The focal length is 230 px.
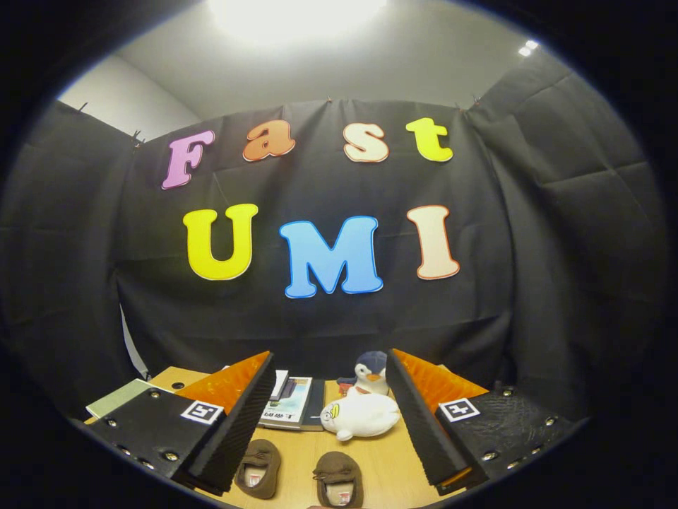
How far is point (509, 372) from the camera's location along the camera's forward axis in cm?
68.7

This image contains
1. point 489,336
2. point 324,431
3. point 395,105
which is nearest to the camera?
point 324,431

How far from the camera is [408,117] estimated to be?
892 mm

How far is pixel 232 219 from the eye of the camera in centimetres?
84.0

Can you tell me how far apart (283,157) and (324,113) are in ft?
1.086

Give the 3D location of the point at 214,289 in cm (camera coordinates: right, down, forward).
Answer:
(-49.3, 15.5, 81.5)

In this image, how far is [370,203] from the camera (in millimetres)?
850

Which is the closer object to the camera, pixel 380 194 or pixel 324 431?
pixel 324 431

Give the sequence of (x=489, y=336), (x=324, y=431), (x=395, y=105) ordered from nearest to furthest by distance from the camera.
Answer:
(x=324, y=431) < (x=489, y=336) < (x=395, y=105)

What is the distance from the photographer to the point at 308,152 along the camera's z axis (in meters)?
0.868

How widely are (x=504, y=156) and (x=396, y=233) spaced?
69.2 centimetres

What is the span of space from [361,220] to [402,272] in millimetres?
267

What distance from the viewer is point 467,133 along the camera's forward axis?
2.864ft

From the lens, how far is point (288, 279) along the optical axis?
827 millimetres

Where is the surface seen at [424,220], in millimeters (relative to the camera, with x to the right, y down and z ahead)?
(327, -150, 844)

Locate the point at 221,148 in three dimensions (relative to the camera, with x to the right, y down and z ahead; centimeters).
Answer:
(-53.7, -56.6, 86.8)

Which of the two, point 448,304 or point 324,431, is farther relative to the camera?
point 448,304

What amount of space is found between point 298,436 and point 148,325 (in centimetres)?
90.3

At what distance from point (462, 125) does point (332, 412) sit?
55.82 inches

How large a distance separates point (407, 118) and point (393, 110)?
8.5cm

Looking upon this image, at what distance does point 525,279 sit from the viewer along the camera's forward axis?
28.60 inches

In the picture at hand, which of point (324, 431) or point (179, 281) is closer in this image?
point (324, 431)

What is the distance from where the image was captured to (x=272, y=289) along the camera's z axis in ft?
2.699
